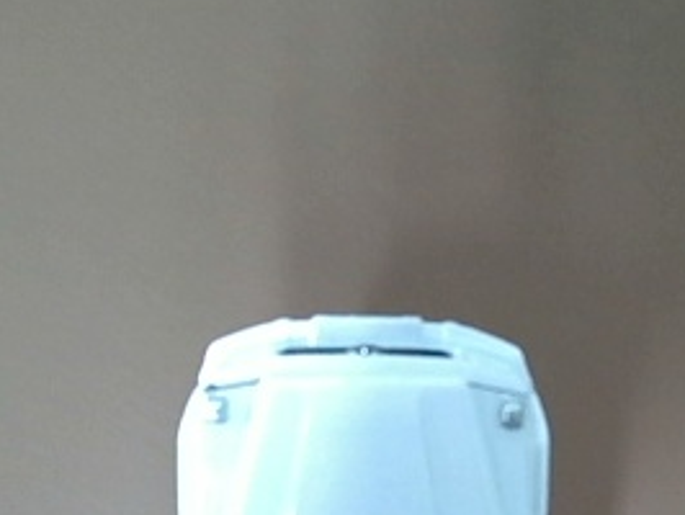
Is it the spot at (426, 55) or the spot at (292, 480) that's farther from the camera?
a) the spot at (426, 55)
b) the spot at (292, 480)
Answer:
a) the spot at (426, 55)
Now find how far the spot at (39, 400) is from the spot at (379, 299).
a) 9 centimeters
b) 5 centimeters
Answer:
a) 9 centimeters
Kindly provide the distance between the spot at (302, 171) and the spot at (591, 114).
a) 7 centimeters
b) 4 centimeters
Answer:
a) 7 centimeters
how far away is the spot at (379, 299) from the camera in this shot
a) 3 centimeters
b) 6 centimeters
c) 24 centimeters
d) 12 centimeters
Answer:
c) 24 centimeters
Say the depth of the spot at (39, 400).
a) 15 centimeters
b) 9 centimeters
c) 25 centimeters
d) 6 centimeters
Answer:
c) 25 centimeters
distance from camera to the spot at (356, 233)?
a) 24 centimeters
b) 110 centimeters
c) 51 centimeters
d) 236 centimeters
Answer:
a) 24 centimeters
